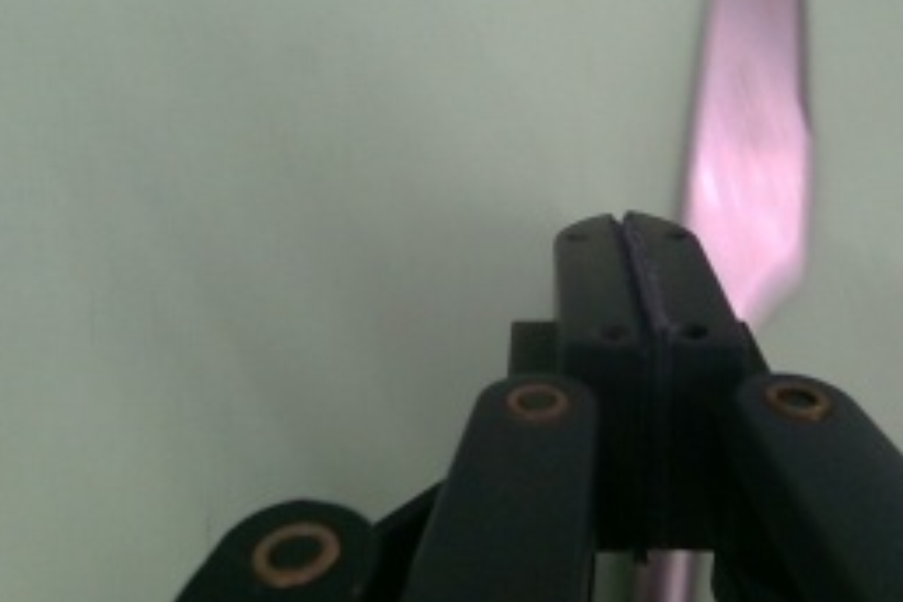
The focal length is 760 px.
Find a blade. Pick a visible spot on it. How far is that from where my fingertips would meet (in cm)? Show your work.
Where the fingertips would meet: pixel (608, 278), depth ≈ 11.2 cm
Blade: pixel (750, 110), depth ≈ 13.6 cm
Forward = object depth - fingertip depth = 13.6 - 11.2 = 2.4 cm
Right of the fingertips ≈ 2.7 cm
Down from the fingertips ≈ -2.9 cm
Distance = √(forward² + right² + down²) = √(2.4² + 2.7² + (-2.9)²) = 4.6 cm
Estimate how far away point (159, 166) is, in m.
0.157
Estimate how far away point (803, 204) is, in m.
0.132
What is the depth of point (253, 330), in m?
0.148
